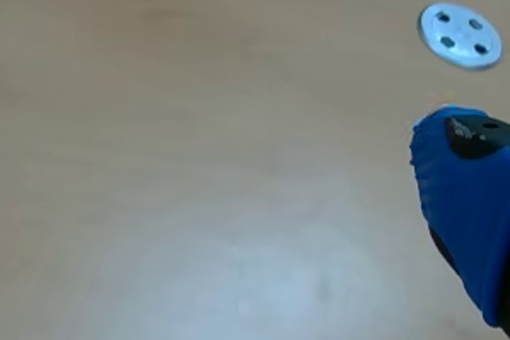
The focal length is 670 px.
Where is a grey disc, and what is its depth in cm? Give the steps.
Pixel: (459, 33)
Endpoints: (420, 15), (500, 55)
Apparent size = √((500 - 420)² + (55 - 15)²) = 89 px
Real size ≈ 7.2 cm
Distance = focal length · real size / apparent size = 670 · 7.2 / 89 = 54.2 cm
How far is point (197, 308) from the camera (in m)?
0.365
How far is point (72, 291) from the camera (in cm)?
35.6
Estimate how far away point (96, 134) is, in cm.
41.9
